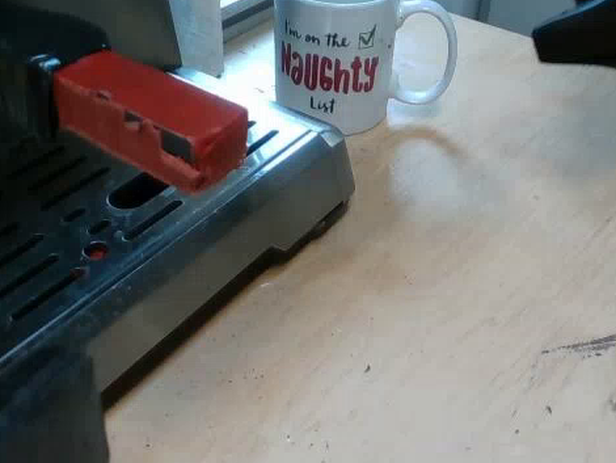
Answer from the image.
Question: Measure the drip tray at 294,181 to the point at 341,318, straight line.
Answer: 7.5 centimetres

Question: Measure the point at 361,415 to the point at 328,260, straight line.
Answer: 10.6 centimetres

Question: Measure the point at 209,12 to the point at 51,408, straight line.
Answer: 49.5 centimetres

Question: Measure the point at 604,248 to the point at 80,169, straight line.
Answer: 29.4 centimetres

